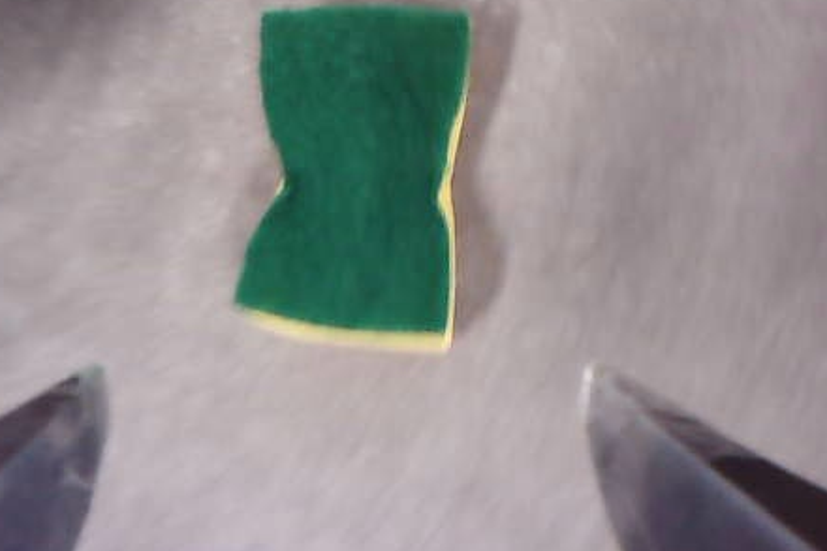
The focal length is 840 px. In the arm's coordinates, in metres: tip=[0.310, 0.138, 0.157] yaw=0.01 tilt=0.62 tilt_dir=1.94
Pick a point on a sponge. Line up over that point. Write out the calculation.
Sponge: at (359, 172)
Spot straight below the gripper: (454, 398)
Gap right in the picture: about -0.023 m
Gap up in the picture: about 0.066 m
Picture right, in the arm's axes = (cos(yaw), sin(yaw)) = (cos(0.01), sin(0.01)) = (1.000, 0.010)
Picture up, in the arm's axes = (-sin(yaw), cos(yaw)) = (-0.010, 1.000)
Move = gap right * picture right + gap up * picture up = -0.023 * (1.000, 0.010) + 0.066 * (-0.010, 1.000) = (-0.024, 0.066) m
New position = tip + move = (0.310, 0.138) + (-0.024, 0.066) = (0.286, 0.204) m
Distance to move = sqrt((-0.024)^2 + 0.066^2) = 0.070 m
Lined up before the move (within 0.02 m)? 0.070 >= 0.02, so no
